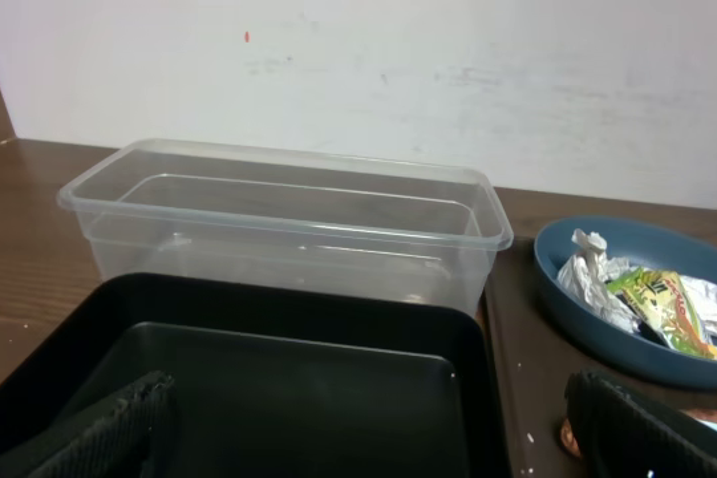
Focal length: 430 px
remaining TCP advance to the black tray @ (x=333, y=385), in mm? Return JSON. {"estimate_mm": 151}
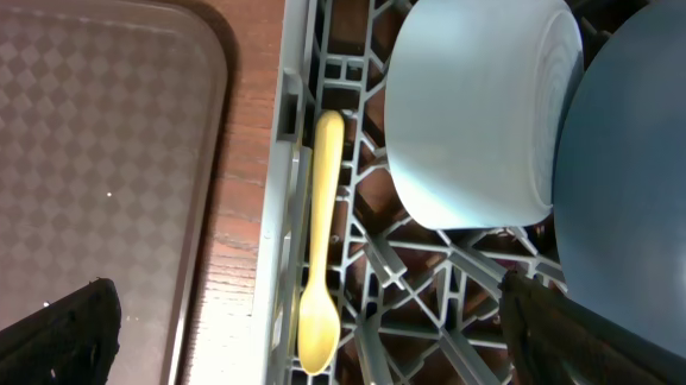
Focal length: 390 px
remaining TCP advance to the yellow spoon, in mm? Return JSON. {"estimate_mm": 105}
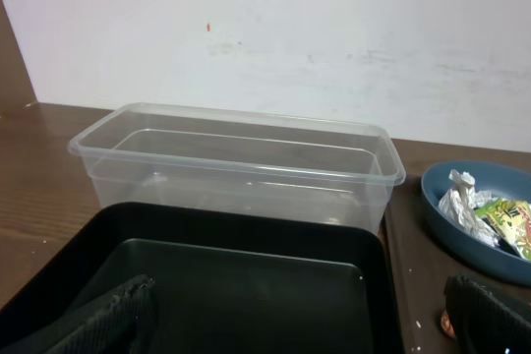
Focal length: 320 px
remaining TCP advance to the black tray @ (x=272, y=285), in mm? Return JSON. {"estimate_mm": 151}
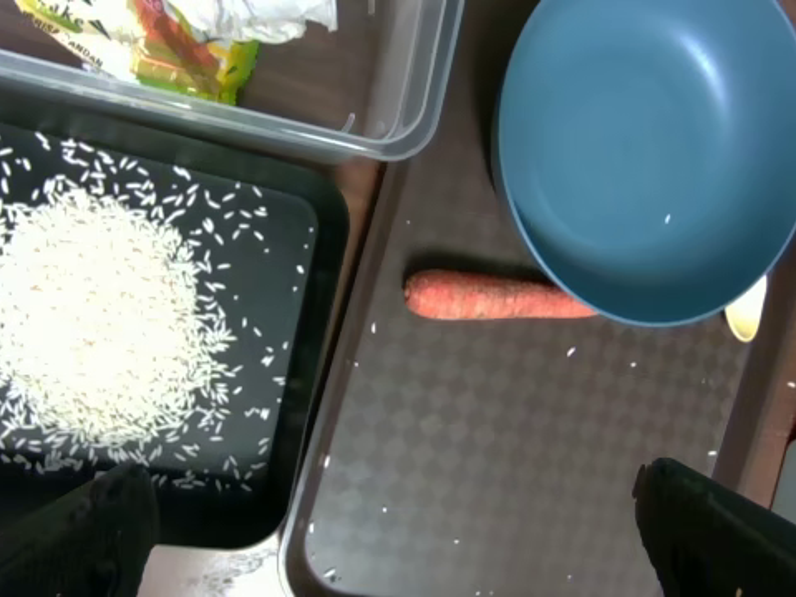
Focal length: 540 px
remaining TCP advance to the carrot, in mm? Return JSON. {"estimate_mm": 188}
